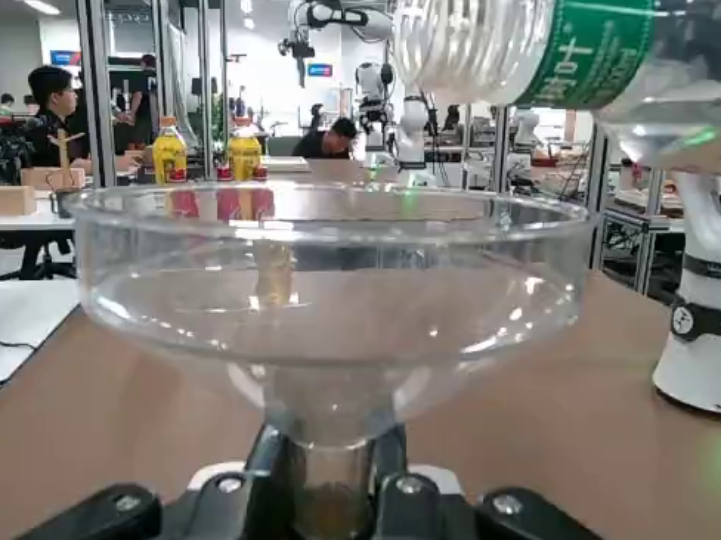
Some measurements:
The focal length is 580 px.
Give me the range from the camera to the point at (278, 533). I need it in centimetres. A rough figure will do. 13
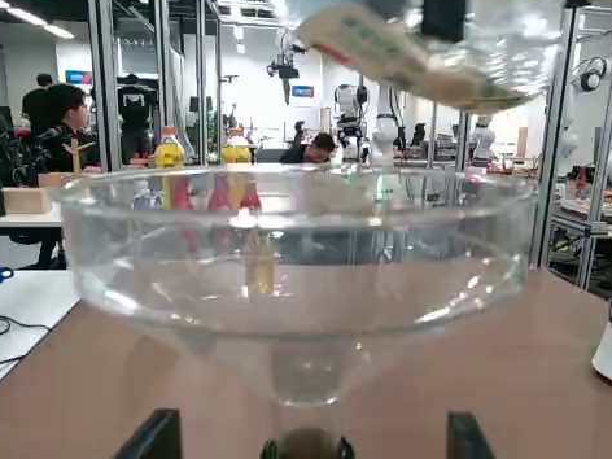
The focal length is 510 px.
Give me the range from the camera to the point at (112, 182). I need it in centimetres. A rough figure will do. 16
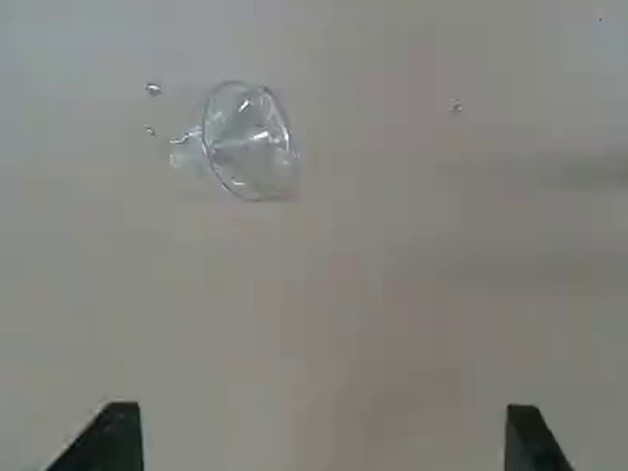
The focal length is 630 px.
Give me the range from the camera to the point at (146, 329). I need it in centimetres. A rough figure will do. 68
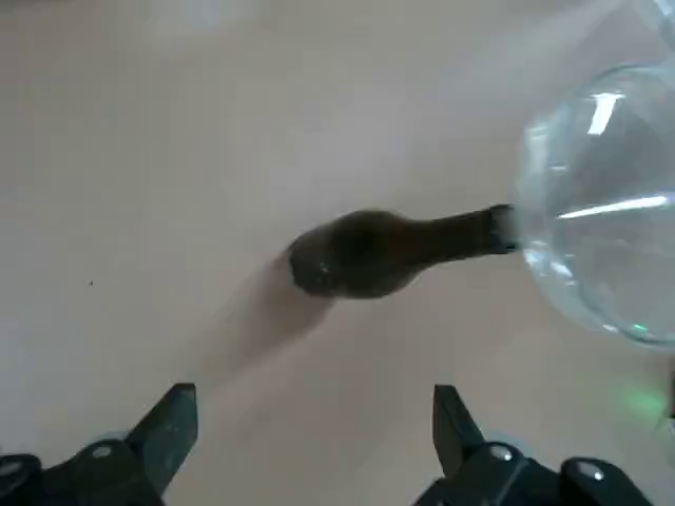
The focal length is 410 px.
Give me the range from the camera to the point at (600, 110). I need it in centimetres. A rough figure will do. 19
